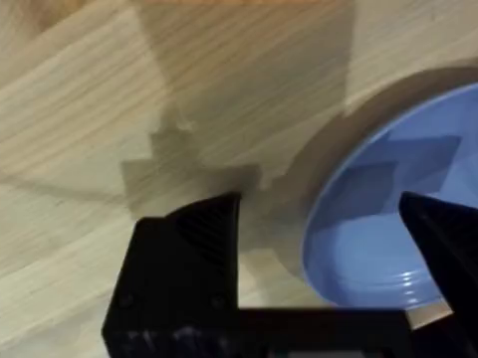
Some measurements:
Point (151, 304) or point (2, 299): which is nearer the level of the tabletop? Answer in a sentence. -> It's point (2, 299).
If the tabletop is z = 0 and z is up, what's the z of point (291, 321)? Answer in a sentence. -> It's 4.5 inches up.
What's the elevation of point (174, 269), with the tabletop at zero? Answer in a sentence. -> Its height is 3.5 inches.
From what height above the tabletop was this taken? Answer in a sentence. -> It's 6.3 inches up.
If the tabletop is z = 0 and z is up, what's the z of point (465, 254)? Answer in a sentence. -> Its height is 3.5 inches.
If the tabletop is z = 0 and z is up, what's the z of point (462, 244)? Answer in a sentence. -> Its height is 3.3 inches.
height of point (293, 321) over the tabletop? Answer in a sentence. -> Its height is 4.5 inches.
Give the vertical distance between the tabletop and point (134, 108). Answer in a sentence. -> Its height is 0.0 inches.
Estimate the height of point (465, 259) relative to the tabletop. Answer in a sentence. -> Its height is 3.6 inches.
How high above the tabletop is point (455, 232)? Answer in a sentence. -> Its height is 3.0 inches.
